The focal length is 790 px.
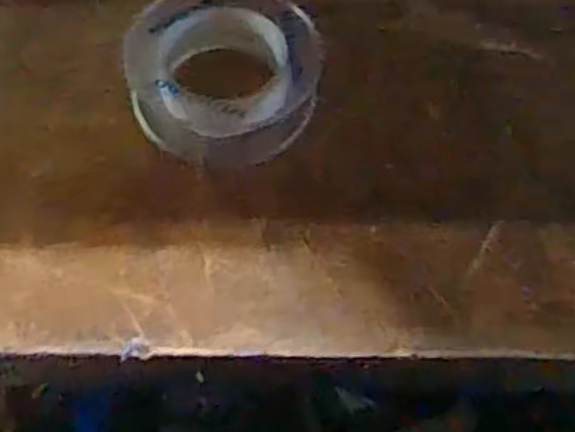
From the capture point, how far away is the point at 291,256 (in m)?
0.233

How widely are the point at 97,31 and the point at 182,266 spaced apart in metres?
0.098

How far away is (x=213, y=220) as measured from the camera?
0.780 feet

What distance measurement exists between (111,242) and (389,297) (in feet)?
0.271

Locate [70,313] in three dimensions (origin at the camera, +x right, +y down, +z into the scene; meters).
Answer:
(-0.060, 0.027, 0.220)

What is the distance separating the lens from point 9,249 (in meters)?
0.228

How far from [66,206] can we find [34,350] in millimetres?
45

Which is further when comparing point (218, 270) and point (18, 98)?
point (18, 98)

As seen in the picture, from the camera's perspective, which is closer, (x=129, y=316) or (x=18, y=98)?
(x=129, y=316)

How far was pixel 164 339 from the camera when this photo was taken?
21.8 centimetres

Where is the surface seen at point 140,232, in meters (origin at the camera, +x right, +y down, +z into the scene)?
(-0.044, 0.005, 0.234)

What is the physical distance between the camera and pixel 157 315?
0.726 ft

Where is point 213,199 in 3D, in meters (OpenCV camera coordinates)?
(-0.023, -0.005, 0.242)

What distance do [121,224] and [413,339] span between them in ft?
0.300

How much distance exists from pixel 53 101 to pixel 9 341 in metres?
0.082

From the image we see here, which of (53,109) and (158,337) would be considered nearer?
(158,337)

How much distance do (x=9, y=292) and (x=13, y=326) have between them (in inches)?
0.41

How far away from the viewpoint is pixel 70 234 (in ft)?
0.761

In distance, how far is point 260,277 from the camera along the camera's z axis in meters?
0.229

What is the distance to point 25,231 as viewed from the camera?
0.760ft

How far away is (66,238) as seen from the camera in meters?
0.232
